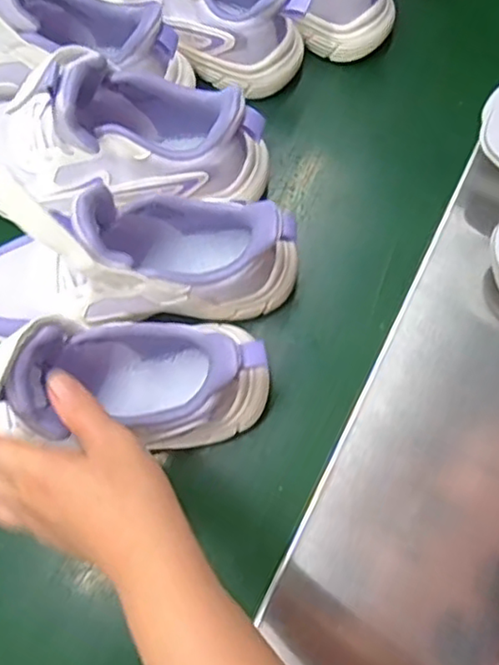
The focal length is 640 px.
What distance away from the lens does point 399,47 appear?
544mm

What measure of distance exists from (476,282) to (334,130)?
179 millimetres

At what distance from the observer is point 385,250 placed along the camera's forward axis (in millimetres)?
528

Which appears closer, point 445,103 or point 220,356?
point 220,356

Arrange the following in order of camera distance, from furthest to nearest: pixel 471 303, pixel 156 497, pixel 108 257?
pixel 471 303 → pixel 108 257 → pixel 156 497

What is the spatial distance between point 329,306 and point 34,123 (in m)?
0.258

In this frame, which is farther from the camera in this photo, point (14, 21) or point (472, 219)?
point (472, 219)

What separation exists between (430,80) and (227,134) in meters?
0.232

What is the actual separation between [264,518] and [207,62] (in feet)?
1.208

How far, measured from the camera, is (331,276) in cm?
50.8

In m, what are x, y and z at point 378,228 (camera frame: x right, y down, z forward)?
(0.109, -0.088, 0.534)

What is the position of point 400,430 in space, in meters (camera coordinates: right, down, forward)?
(0.105, 0.068, 0.451)

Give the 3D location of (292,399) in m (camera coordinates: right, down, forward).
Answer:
(0.034, 0.051, 0.508)

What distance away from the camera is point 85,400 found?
13.62 inches

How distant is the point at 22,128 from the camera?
0.462 metres

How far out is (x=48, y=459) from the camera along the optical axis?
32.7 cm

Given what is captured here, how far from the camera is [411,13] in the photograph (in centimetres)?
54.3

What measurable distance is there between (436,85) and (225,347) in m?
0.332

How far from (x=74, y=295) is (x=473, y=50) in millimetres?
410

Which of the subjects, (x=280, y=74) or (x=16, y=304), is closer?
(x=16, y=304)

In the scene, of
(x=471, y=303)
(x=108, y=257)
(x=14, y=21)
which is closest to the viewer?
(x=108, y=257)

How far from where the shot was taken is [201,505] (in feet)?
1.663

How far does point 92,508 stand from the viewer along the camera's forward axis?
31.0 centimetres
